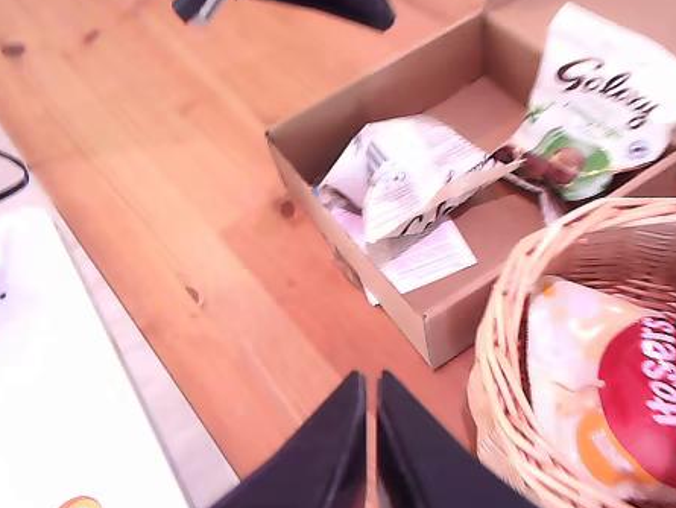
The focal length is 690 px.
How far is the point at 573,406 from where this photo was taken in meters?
0.36

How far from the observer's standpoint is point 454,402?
0.43m

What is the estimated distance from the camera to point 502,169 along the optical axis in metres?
0.48

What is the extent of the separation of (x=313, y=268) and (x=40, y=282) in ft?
0.69

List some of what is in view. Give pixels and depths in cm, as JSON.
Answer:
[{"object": "paper sheet", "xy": [430, 254], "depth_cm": 48.8}]

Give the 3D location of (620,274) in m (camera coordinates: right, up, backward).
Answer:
(0.163, -0.012, -0.392)

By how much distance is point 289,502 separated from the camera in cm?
8.4

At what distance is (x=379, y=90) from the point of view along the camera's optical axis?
0.53 m

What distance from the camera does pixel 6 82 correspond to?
0.70 meters

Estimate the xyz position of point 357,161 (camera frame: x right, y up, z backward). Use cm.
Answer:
(1.4, 6.7, -49.6)

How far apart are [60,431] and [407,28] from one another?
1.483 ft

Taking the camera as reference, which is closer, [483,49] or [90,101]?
[483,49]

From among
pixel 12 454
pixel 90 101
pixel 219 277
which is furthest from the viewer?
pixel 90 101

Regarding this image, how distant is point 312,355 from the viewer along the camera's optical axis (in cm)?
46.4

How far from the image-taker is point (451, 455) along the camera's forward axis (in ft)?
0.31

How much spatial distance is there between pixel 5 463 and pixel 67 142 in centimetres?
29.8

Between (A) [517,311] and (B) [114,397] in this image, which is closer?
(A) [517,311]

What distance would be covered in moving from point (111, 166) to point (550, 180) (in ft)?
1.22
